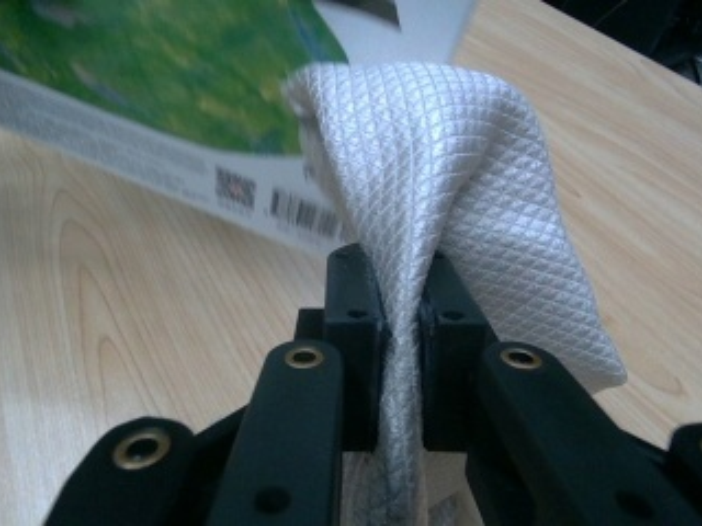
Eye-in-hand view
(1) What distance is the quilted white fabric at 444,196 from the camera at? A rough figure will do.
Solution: 3 inches
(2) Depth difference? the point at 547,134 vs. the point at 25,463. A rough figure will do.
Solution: 6 inches
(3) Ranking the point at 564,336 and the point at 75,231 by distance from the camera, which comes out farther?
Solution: the point at 75,231
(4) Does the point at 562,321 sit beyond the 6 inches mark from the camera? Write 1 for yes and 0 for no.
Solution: 0
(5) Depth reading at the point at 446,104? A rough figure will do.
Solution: 4 inches
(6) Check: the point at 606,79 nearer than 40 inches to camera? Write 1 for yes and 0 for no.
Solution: 1
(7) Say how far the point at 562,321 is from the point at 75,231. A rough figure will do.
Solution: 10 inches
